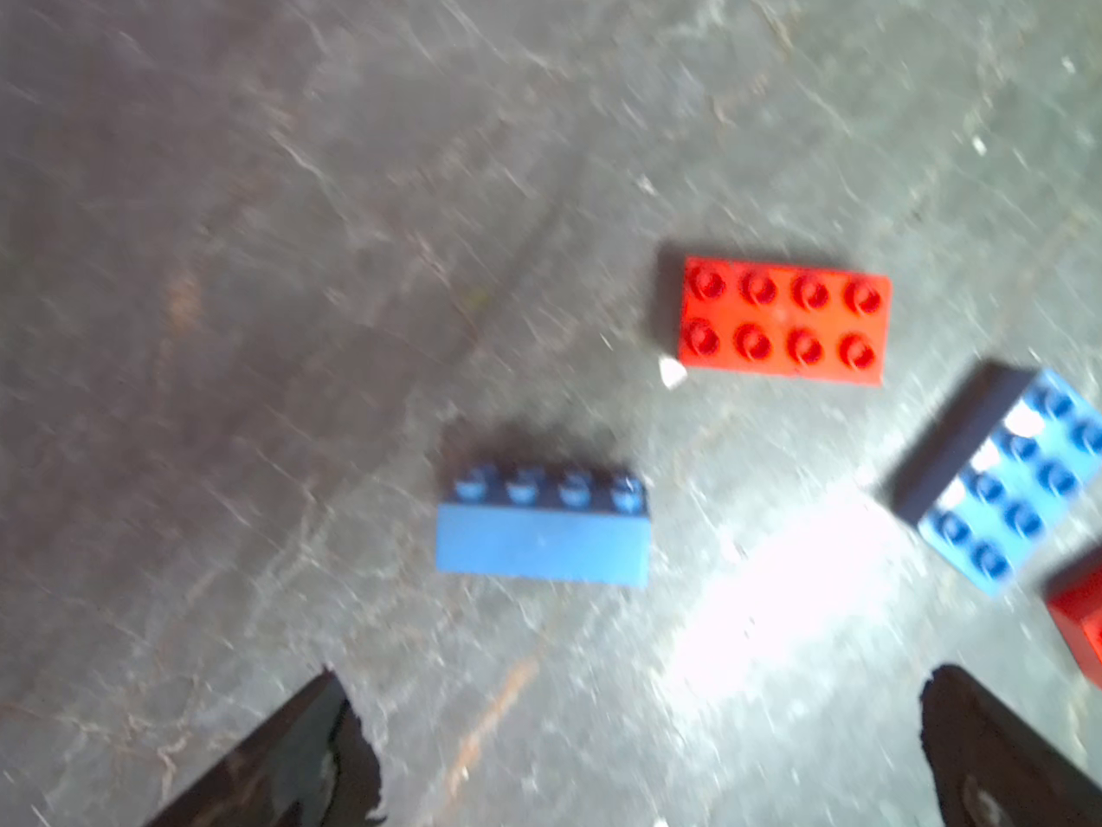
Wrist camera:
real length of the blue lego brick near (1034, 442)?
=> Roughly 6 cm
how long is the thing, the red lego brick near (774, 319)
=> Roughly 6 cm
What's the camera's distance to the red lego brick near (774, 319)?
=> Roughly 18 cm
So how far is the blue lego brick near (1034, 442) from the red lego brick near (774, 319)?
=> Roughly 9 cm
